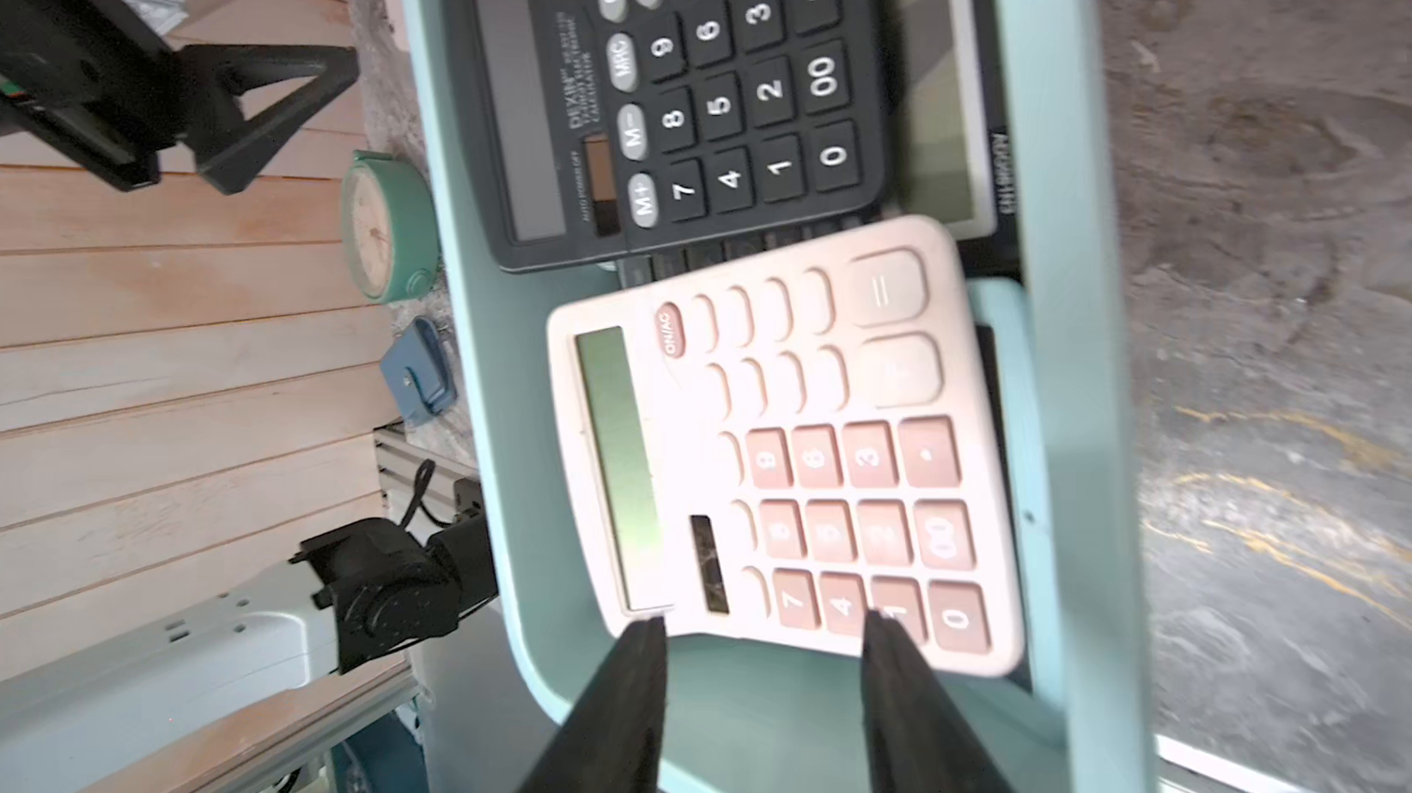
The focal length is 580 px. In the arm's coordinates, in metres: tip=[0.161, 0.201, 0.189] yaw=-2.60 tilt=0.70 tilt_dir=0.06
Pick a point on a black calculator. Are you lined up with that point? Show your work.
Black calculator: at (674, 63)
Going straight down, the gripper lands at: (941, 485)
Gap right in the image: about -0.090 m
Gap up in the image: about 0.112 m
Image right, in the arm's axes = (cos(yaw), sin(yaw)) = (cos(-2.60), sin(-2.60)) = (-0.857, -0.516)
Image up, in the arm's axes = (-sin(yaw), cos(yaw)) = (0.516, -0.857)
Move = gap right * image right + gap up * image up = -0.090 * (-0.857, -0.516) + 0.112 * (0.516, -0.857) = (0.135, -0.050) m
New position = tip + move = (0.161, 0.201) + (0.135, -0.050) = (0.296, 0.151) m
Length of the move = sqrt(0.135^2 + (-0.050)^2) = 0.144 m
Lined up (within 0.02 m)? 0.144 >= 0.02, so no
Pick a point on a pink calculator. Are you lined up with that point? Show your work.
Pink calculator: at (780, 454)
Going straight down, the gripper lands at: (941, 485)
Gap right in the image: about -0.049 m
Gap up in the image: about -0.002 m
Image right, in the arm's axes = (cos(yaw), sin(yaw)) = (cos(-2.60), sin(-2.60)) = (-0.857, -0.516)
Image up, in the arm's axes = (-sin(yaw), cos(yaw)) = (0.516, -0.857)
Move = gap right * image right + gap up * image up = -0.049 * (-0.857, -0.516) + (-0.002) * (0.516, -0.857) = (0.041, 0.027) m
New position = tip + move = (0.161, 0.201) + (0.041, 0.027) = (0.202, 0.228) m
Length of the move = sqrt(0.041^2 + 0.027^2) = 0.049 m
Lined up (within 0.02 m)? 0.049 >= 0.02, so no
